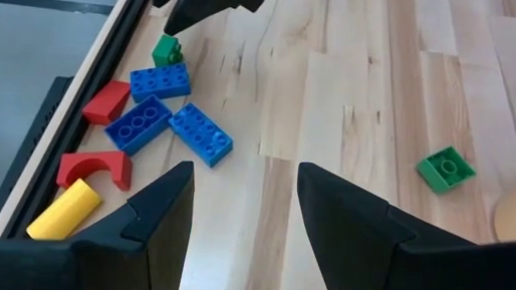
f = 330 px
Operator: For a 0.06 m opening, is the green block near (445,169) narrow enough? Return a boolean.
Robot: True
